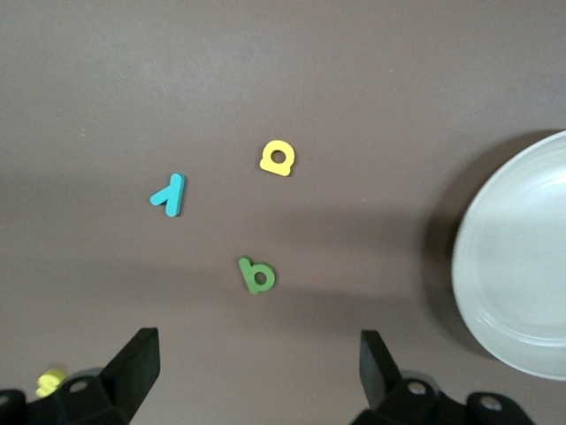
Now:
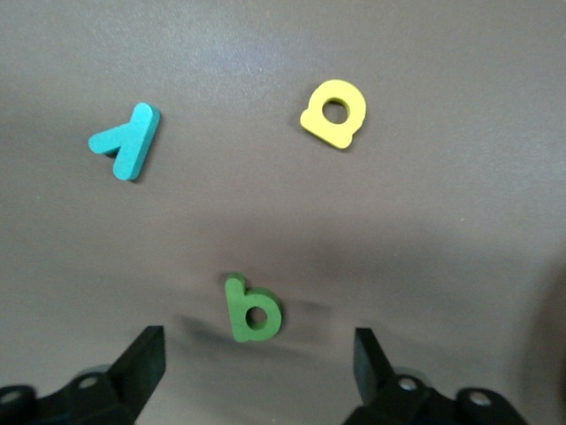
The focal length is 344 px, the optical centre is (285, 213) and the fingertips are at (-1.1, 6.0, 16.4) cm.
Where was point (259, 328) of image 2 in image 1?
[262, 283]
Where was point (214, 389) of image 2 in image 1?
[244, 323]
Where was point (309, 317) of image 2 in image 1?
[291, 272]
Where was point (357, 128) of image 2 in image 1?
[292, 163]
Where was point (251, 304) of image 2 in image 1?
[256, 270]
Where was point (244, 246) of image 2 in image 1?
[245, 239]
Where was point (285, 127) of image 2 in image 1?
[252, 170]
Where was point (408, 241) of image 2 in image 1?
[336, 218]
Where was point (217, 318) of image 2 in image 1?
[238, 282]
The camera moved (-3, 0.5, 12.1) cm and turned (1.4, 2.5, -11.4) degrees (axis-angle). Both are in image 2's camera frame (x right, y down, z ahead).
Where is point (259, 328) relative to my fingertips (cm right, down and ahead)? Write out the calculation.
In image 1: (262, 283)
Lens distortion: small
With the camera's turn undone = (262, 283) rotated by (-1.4, -2.5, 11.4) degrees = (232, 285)
Disparity in y = 285 - 328 = -43 px
Pixels from centre = 285 - 213 = 72 px
Depth = (focal length * move down - pixels from centre * move ahead) / disparity = (344 * 0.5 - 72 * 12.1) / (-43) = (172 - 871.2) / (-43) = -699.2 / (-43) = 16.3 cm
Right of the camera = (x - centre x) * depth / focal length = (259 - 285) * 16.3 / 344 = -1.2 cm
Down from the camera = (y - centre y) * depth / focal length = (328 - 213) * 16.3 / 344 = 5.4 cm
From the fingertips = (right, down, depth) - fingertips = (-1.2, 5.4, 16.3) - (-1.1, 6.0, 16.4) = (-0.1, -0.6, -0.1) cm
Would closing now pinch that exact spot? yes
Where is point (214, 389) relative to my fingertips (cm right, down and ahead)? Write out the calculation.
In image 1: (244, 323)
Lens distortion: small
With the camera's turn undone = (244, 323) rotated by (-1.4, -2.5, 11.4) degrees = (206, 321)
Disparity in y = 321 - 389 = -68 px
Pixels from centre = 321 - 213 = 108 px
Depth = (focal length * move down - pixels from centre * move ahead) / disparity = (344 * 0.5 - 108 * 12.1) / (-68) = (172 - 1306.8) / (-68) = -1134.8 / (-68) = 16.7 cm
Right of the camera = (x - centre x) * depth / focal length = (214 - 285) * 16.7 / 344 = -3.4 cm
Down from the camera = (y - centre y) * depth / focal length = (389 - 213) * 16.7 / 344 = 8.5 cm
From the fingertips = (right, down, depth) - fingertips = (-3.4, 8.5, 16.7) - (-1.1, 6.0, 16.4) = (-2.3, 2.5, 0.3) cm
Would closing now pinch that exact spot? no
